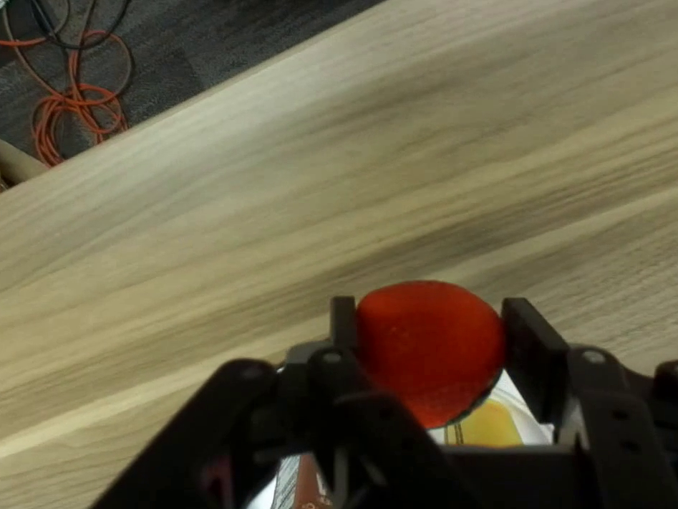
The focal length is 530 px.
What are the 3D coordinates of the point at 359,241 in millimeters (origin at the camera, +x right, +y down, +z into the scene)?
(10, -6, 253)

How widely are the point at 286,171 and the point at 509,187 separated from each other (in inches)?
4.05

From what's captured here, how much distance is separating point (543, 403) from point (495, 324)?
0.088ft

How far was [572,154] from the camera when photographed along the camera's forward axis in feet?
0.77

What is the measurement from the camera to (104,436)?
0.983 feet

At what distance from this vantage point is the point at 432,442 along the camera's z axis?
89 mm

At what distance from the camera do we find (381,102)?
0.756ft

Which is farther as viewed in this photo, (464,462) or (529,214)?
(529,214)

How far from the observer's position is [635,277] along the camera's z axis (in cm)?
25.6

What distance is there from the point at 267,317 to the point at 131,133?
0.357ft

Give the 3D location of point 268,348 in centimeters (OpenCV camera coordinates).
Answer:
(-3.7, 4.9, 27.6)

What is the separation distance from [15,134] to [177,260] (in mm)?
1338

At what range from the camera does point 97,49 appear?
4.110ft

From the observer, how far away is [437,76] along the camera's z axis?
0.23 m

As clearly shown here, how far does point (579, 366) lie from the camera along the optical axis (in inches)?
4.75

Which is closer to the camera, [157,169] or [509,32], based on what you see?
[509,32]

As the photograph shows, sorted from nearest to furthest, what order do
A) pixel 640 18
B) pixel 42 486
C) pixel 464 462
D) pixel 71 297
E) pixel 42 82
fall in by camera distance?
1. pixel 464 462
2. pixel 640 18
3. pixel 71 297
4. pixel 42 486
5. pixel 42 82

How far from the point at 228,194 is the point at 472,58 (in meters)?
0.12

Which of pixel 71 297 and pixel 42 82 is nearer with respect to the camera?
pixel 71 297

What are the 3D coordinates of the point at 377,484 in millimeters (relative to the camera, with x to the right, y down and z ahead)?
(6, 36, 82)

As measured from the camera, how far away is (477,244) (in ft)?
0.83

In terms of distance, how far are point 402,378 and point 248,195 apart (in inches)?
5.22

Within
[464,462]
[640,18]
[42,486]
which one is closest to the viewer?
[464,462]
